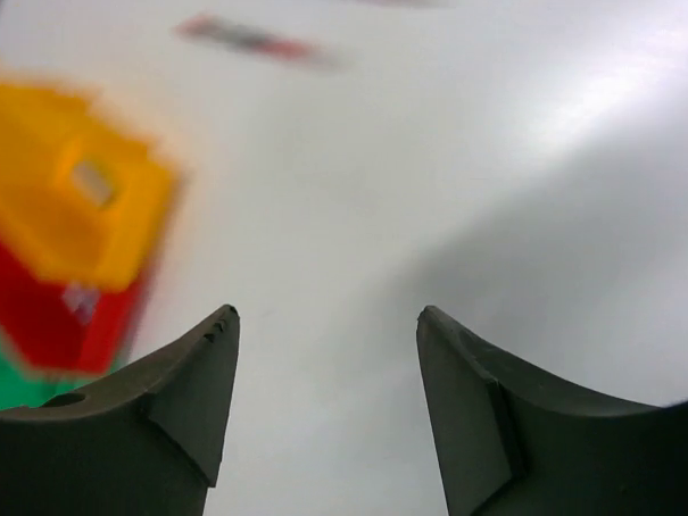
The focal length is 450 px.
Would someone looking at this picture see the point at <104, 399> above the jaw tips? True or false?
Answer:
False
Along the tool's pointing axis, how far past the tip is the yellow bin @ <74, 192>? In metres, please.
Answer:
0.270
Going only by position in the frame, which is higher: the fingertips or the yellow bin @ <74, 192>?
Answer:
The yellow bin @ <74, 192>
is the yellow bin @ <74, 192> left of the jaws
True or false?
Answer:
True
